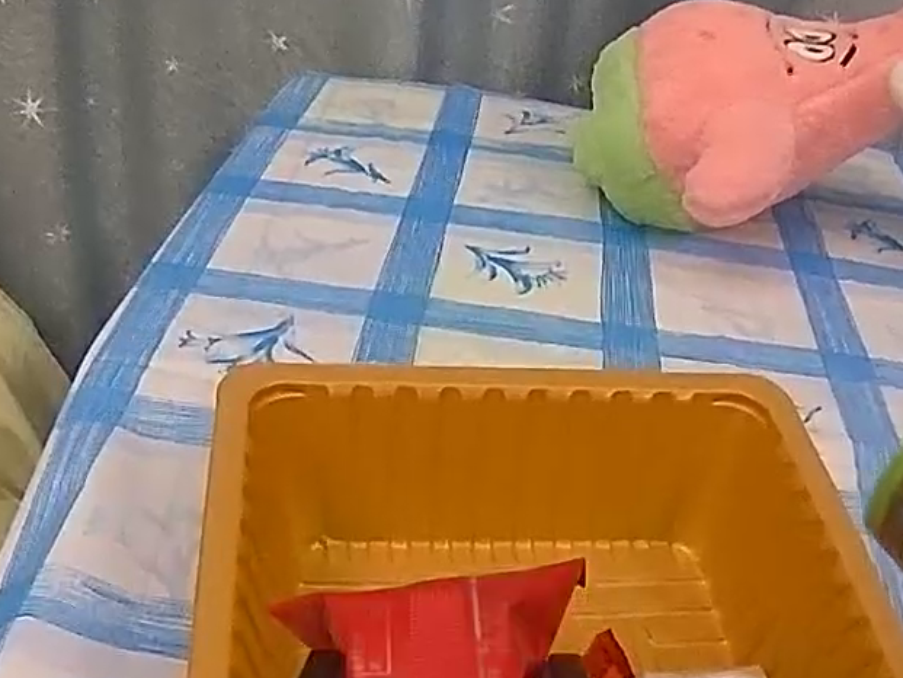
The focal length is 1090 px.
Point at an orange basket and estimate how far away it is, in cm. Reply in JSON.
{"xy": [708, 525], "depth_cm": 41.7}
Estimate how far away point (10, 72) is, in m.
0.840
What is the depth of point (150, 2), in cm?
81.9
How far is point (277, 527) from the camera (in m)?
0.372
